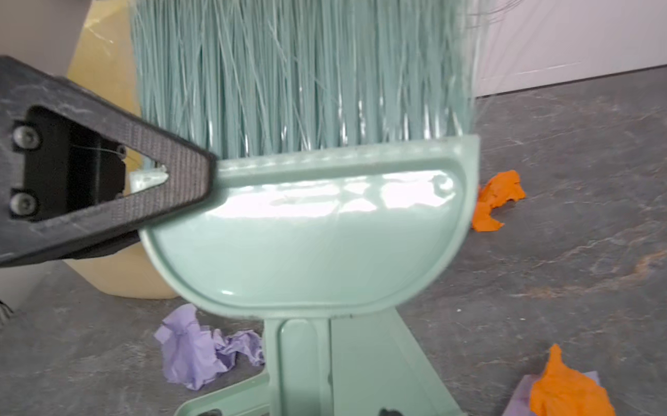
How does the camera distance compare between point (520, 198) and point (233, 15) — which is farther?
point (520, 198)

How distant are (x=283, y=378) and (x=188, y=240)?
5.7 centimetres

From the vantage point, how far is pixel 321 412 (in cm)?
11.4

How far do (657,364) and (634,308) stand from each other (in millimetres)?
41

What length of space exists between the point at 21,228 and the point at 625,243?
16.18 inches

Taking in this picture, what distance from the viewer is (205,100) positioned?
12.5cm

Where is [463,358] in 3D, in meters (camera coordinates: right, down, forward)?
(0.101, 0.113, 0.281)

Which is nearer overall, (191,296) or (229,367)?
(191,296)

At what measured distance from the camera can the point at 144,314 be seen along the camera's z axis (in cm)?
40.2

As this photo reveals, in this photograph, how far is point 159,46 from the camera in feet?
0.411

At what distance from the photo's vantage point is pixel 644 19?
0.491 m

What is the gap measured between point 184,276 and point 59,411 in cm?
37.1

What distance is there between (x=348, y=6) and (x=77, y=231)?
114mm

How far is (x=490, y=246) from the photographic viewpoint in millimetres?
352

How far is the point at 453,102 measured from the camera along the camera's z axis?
11.5cm

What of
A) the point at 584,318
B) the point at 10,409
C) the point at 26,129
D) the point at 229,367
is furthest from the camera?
the point at 10,409

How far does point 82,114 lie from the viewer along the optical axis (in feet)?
0.363

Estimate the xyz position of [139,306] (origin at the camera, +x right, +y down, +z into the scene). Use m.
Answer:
(-0.251, 0.119, 0.415)

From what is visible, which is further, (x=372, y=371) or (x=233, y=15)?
(x=372, y=371)

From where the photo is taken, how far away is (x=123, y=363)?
35.7 cm

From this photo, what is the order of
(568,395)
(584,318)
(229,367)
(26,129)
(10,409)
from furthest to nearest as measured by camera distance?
(10,409) → (229,367) → (584,318) → (568,395) → (26,129)

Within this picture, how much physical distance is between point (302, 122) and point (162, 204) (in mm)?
55

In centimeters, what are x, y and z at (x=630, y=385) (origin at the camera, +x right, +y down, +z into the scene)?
(19.5, 11.2, 24.6)
